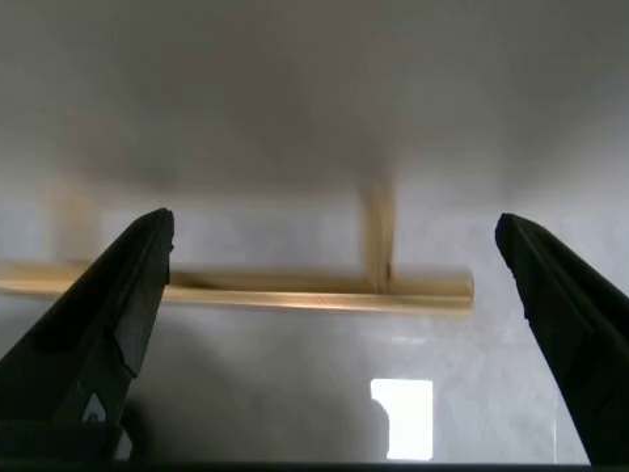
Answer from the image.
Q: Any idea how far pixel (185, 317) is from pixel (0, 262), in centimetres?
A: about 28.7 centimetres
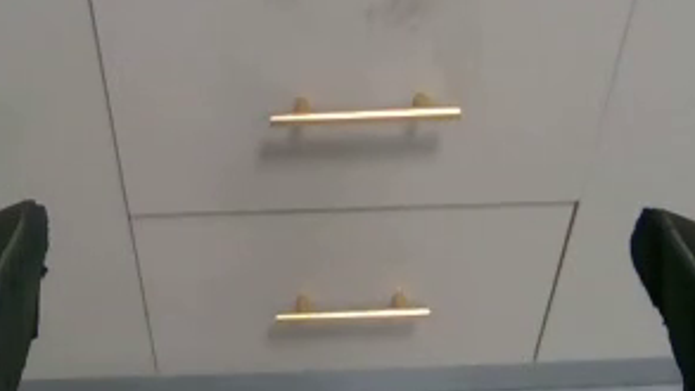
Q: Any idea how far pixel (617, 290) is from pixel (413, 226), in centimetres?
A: about 24.5 centimetres
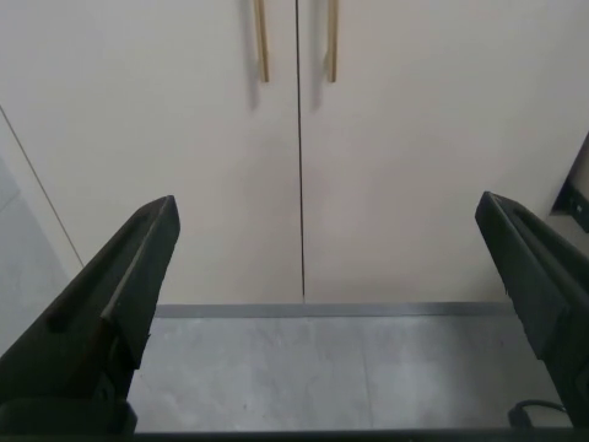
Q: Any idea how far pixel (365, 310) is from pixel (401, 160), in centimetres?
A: about 39.6 centimetres
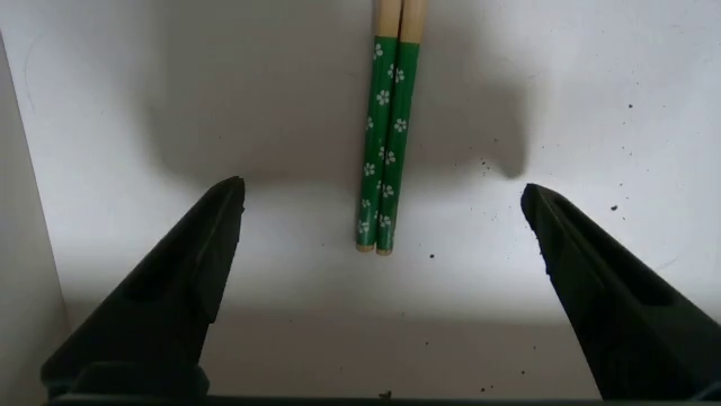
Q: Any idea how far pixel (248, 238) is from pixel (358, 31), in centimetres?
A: about 8.6 centimetres
